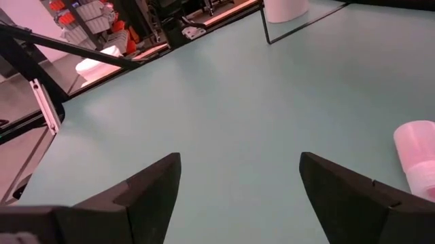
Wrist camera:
How far ahead of the fingertips is the pink bottle seen at (416, 156), measured along the gripper's pointing direction?
A. 6 centimetres B. 2 centimetres C. 3 centimetres D. 10 centimetres
A

My fingers vs the pink bottle seen at (416, 156): how far apart, left to right?
A. right 15 centimetres B. left 15 centimetres
A

